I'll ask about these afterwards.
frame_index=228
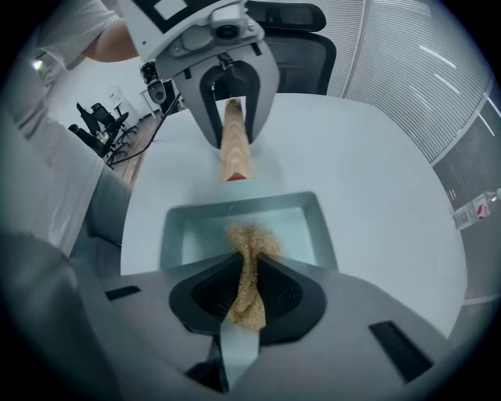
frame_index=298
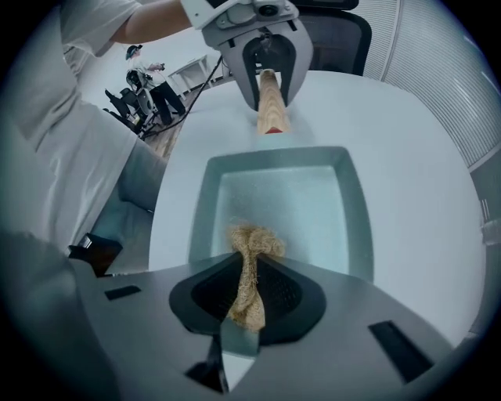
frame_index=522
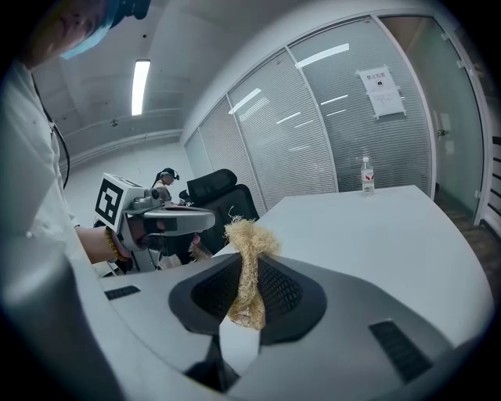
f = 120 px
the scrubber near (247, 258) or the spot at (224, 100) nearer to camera the scrubber near (247, 258)
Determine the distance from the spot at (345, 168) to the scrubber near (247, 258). 1292 mm
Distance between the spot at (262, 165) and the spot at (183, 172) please 2386 mm
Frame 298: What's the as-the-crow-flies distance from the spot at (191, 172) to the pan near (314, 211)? 184 mm
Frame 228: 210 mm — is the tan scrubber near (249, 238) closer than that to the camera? yes
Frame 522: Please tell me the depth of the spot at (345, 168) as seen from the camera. 961 mm
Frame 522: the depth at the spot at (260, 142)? 1456 mm
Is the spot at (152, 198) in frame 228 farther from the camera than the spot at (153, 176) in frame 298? no
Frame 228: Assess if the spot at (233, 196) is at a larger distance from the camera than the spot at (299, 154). no
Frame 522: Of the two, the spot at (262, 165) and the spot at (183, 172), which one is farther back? the spot at (183, 172)
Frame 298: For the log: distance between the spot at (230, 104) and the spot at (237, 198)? 241 mm
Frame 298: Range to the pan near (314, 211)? 118 mm
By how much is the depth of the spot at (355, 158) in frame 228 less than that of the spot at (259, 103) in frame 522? 1060 mm
